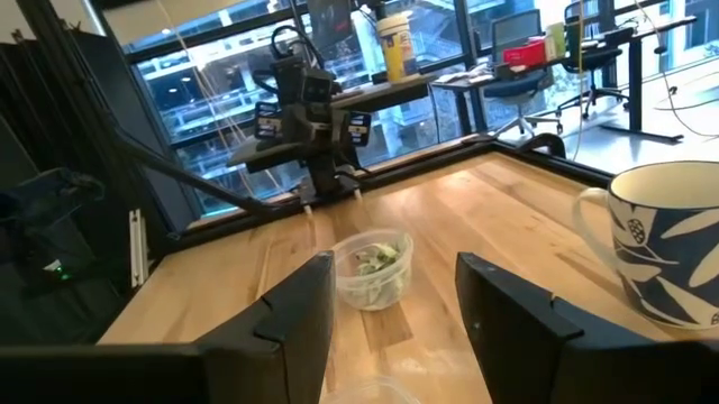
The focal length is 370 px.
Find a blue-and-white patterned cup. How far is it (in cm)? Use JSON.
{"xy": [682, 254], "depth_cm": 24.5}
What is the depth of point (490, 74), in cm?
251.0
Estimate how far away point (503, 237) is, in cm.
46.3
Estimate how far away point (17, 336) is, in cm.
72.5
